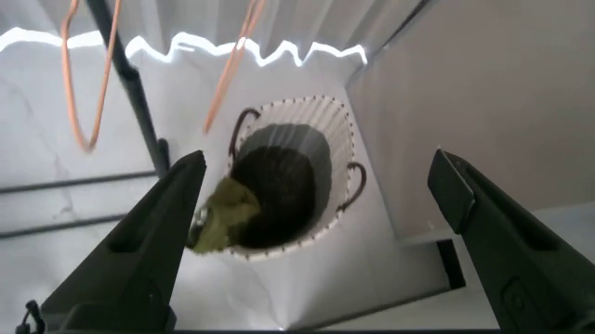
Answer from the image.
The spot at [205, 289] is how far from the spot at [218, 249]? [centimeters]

44.5 centimeters

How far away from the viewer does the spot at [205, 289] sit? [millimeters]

1036 millimeters

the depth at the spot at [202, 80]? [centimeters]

127.2 centimeters

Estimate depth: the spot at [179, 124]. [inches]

46.7 inches

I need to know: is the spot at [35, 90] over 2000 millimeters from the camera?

Nope

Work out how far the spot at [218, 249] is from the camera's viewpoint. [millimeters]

685 millimeters

